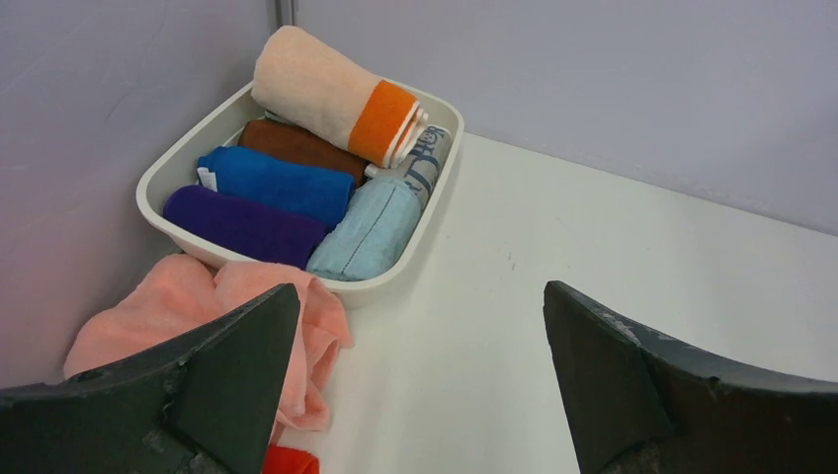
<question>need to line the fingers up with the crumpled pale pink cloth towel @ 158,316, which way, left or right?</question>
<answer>left</answer>
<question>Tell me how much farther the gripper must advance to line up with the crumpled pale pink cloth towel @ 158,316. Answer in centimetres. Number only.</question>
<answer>10.0</answer>
